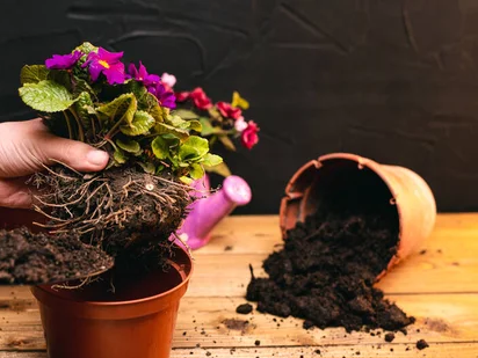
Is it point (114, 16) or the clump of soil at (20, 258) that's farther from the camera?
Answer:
point (114, 16)
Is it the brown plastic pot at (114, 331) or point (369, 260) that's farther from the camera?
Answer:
point (369, 260)
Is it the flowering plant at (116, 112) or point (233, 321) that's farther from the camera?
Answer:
point (233, 321)
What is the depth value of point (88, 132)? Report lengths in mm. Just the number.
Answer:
791
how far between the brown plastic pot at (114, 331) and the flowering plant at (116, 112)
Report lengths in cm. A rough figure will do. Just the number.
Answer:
16
